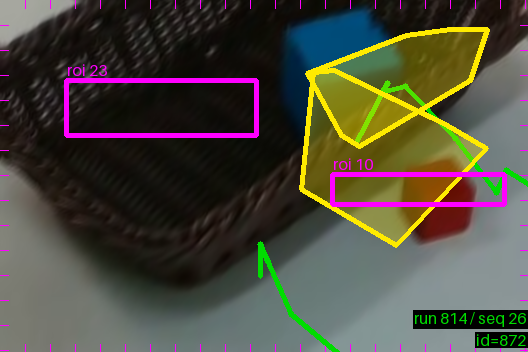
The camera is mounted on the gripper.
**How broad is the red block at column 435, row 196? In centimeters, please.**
roughly 3.7 cm

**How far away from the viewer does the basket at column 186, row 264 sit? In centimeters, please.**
roughly 47.5 cm

